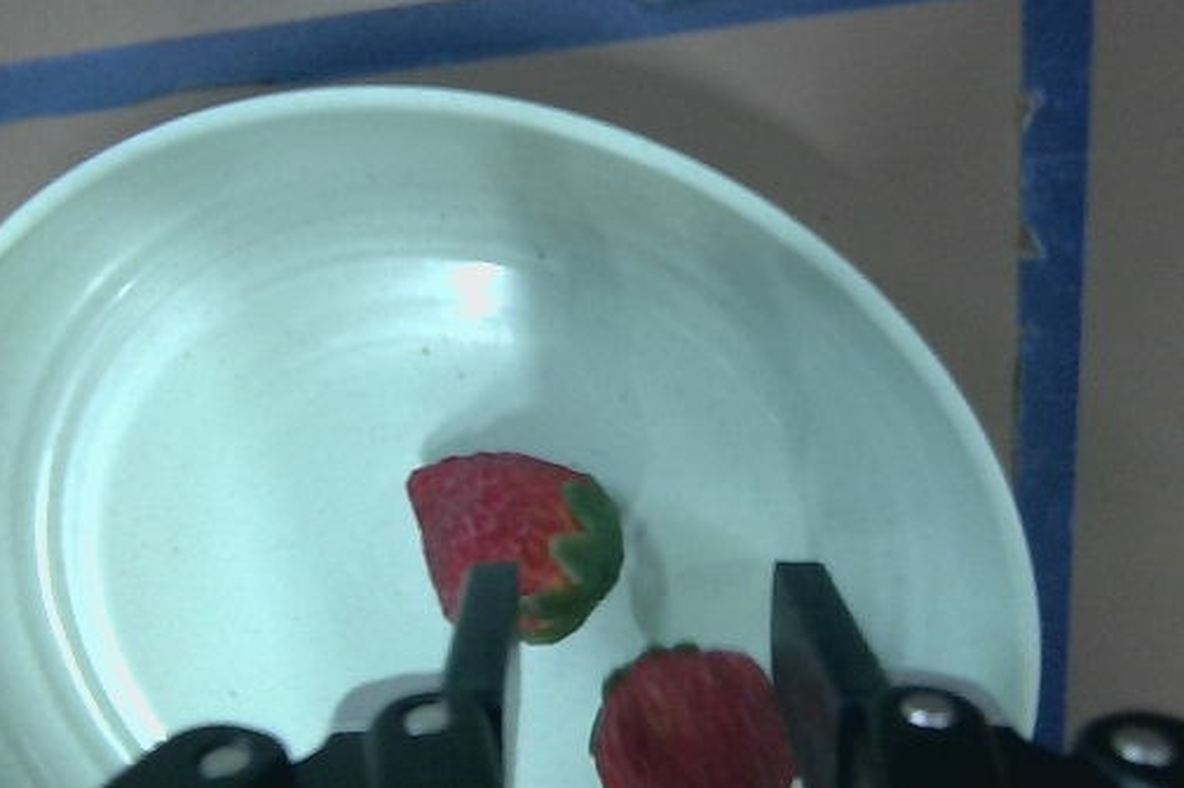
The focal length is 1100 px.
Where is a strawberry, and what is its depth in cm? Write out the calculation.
Position in the image: (519, 510)
Edges: (425, 547), (622, 547)
Size in pixels = 622 - 425 = 197 px
Actual size ≈ 3.1 cm
Depth = focal length · actual size / size in pixels = 1100 · 3.1 / 197 = 17.3 cm
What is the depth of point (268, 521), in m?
0.200
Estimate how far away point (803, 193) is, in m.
0.173
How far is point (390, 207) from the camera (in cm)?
17.2
